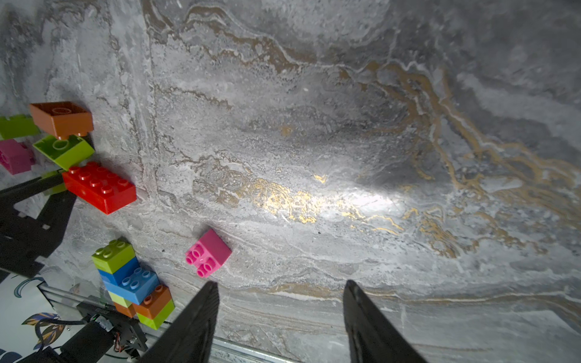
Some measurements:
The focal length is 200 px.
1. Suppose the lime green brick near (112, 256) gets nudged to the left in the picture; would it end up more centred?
no
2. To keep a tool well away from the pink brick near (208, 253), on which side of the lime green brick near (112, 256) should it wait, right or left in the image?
left
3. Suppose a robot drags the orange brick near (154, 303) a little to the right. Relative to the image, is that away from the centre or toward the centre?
toward the centre
